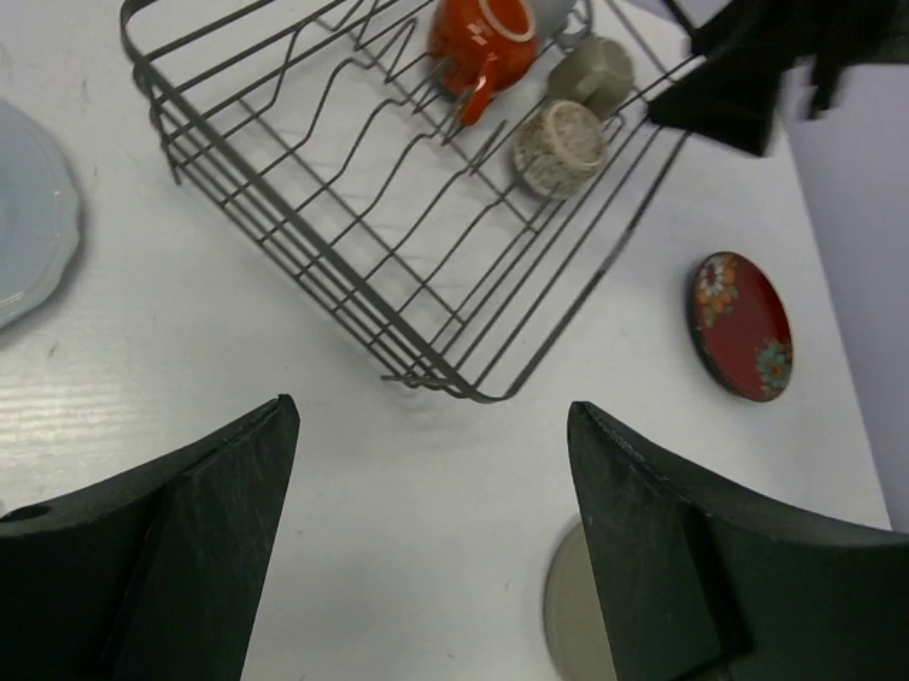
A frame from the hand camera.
1. Given that the beige cup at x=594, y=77 won't move, must the dish rack at x=310, y=121 go left or right to reach it?
Right
2. With the gripper fingers opening to 1 inch, is the beige cup too wide to fit between them?
Yes
3. Looking at the glossy red floral plate at x=736, y=315, would the orange mug have to come closer to the camera or go farther from it to end up there?
Farther
4. The dish rack at x=310, y=121 is the destination. Which way should the glossy red floral plate at x=736, y=315 be pushed: left or right?
Left
5. left or right: which way does the orange mug go to reach the glossy red floral plate at x=736, y=315?
Right
